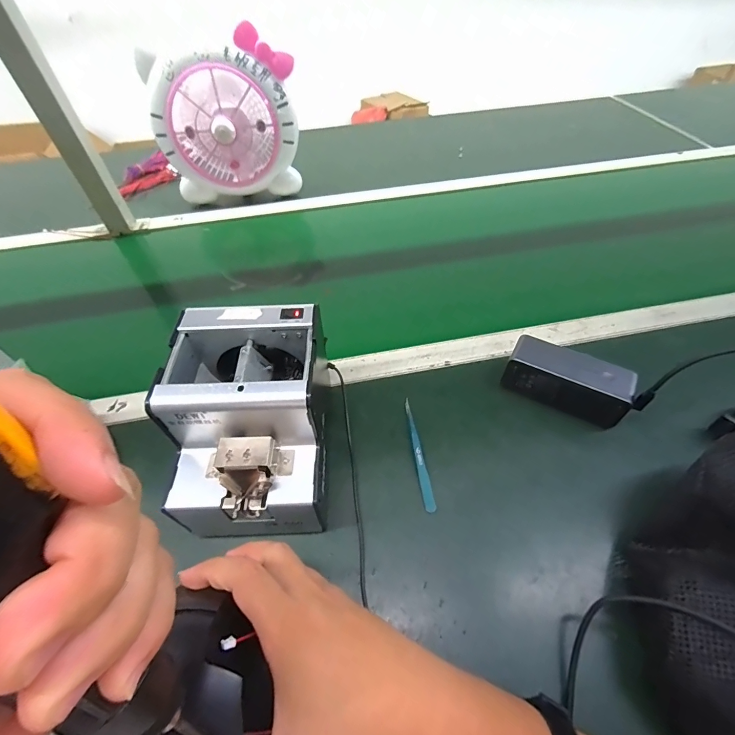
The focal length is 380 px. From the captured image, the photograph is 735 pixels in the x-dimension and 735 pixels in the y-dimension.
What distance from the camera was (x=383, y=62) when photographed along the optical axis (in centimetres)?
197.4

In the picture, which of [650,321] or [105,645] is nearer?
[105,645]

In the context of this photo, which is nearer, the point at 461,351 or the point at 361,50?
the point at 461,351

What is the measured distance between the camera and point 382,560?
352 millimetres

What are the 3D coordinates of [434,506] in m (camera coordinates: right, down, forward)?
(0.068, 0.140, 0.382)

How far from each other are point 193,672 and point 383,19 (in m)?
2.488

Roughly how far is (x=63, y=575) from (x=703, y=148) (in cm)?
125.7

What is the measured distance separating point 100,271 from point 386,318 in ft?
2.000

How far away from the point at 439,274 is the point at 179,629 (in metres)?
0.517

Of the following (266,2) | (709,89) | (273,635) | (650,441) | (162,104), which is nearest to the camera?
(273,635)

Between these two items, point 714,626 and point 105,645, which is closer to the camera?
point 105,645

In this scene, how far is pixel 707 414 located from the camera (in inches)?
16.91

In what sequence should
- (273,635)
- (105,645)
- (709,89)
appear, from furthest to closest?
1. (709,89)
2. (273,635)
3. (105,645)

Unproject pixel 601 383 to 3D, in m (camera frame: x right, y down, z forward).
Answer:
(0.252, 0.017, 0.408)

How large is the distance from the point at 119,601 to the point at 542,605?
0.351 meters

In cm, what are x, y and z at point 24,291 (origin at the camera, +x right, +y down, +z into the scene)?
(-63.6, -14.1, 70.7)

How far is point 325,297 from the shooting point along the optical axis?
56.1 centimetres

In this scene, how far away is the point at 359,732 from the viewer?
0.641 ft

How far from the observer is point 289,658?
0.213 metres

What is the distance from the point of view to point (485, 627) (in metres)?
0.324

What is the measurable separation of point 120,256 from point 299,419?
660 millimetres

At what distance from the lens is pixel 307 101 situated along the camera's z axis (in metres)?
2.150

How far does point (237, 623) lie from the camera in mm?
226
